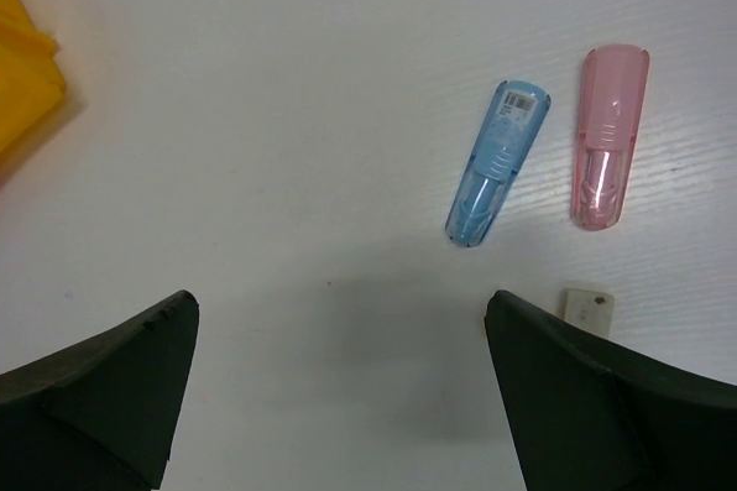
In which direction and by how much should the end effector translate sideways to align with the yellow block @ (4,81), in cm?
left 21.0 centimeters
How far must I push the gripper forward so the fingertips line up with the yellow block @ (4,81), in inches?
7.4 inches
